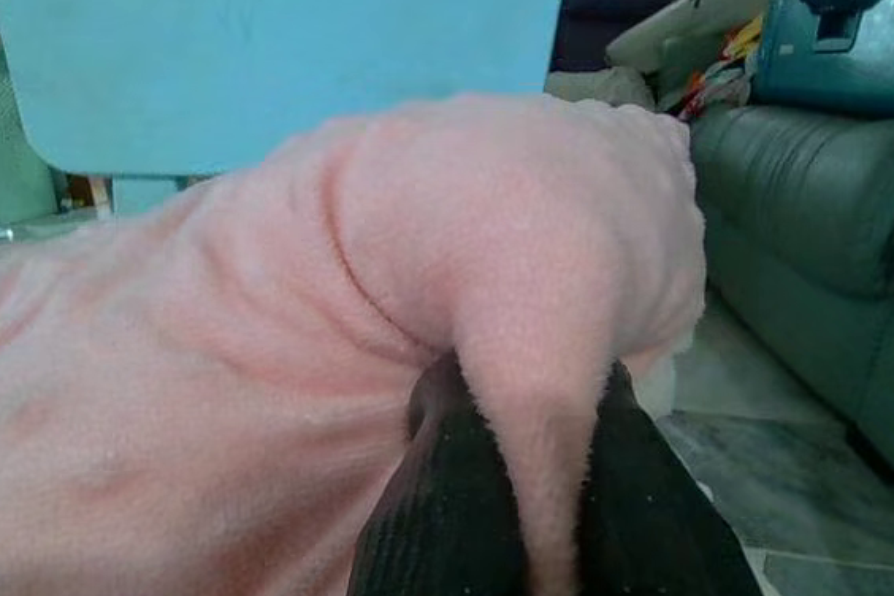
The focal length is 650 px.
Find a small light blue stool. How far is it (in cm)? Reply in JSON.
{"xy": [159, 70], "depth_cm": 40.7}
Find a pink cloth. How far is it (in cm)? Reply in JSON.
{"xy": [187, 378], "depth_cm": 10.2}
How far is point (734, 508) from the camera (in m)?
0.87
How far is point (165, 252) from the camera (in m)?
0.12
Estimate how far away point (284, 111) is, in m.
0.41
